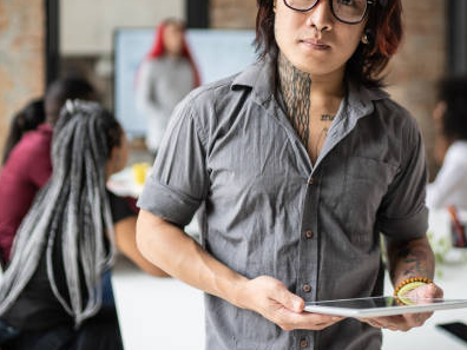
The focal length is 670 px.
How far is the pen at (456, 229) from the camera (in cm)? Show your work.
Opposite edges: (453, 207), (459, 248)
Actual size across the view ~ 17.1 cm
Size in the image = sqrt((459 - 453)**2 + (248 - 207)**2) = 41 px
Depth = focal length * actual size / size in the image = 670 * 17.1 / 41 = 279.4 cm
